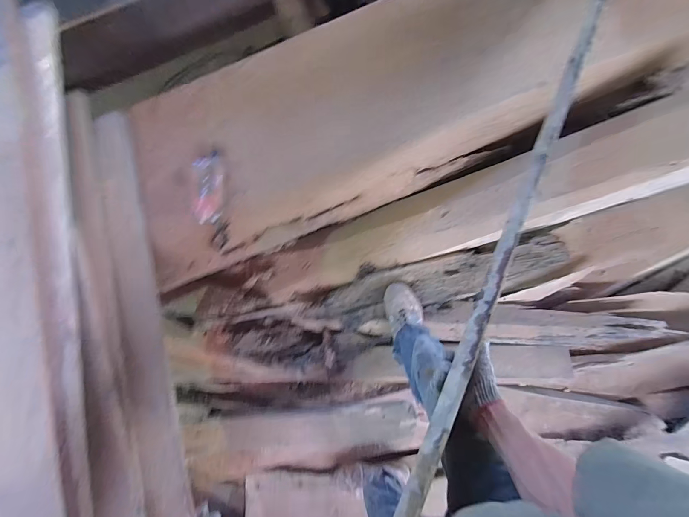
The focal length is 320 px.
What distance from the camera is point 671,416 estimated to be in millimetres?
1000

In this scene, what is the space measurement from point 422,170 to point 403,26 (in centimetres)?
46.4

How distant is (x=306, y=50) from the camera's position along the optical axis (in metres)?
1.026

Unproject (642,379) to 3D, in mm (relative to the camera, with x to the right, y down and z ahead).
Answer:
(950, 385, 1022)

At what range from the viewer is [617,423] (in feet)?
3.336

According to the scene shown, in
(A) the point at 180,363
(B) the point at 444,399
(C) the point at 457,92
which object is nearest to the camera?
(B) the point at 444,399

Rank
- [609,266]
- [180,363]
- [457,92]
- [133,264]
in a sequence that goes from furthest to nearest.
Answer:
[180,363] > [609,266] > [457,92] > [133,264]

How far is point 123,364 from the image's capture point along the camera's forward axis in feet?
2.560

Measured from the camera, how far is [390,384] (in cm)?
112.8

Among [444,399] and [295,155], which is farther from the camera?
[295,155]

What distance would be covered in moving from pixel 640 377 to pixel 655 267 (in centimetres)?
37.5

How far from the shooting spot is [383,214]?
117.2 cm

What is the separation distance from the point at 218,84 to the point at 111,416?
89.1 centimetres

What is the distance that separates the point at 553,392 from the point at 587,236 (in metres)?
0.531

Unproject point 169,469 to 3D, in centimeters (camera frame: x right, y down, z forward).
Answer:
(-43.1, 52.1, 79.2)

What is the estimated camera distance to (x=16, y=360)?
0.642 m

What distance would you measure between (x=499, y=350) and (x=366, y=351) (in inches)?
17.57

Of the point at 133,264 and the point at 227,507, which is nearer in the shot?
the point at 133,264

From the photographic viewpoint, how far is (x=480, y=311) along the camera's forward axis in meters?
0.486

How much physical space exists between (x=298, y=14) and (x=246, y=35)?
8.79 inches

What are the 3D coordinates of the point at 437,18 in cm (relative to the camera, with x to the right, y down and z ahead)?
(29.4, -75.8, 101.3)

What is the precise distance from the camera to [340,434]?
3.421 feet

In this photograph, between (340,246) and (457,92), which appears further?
(340,246)
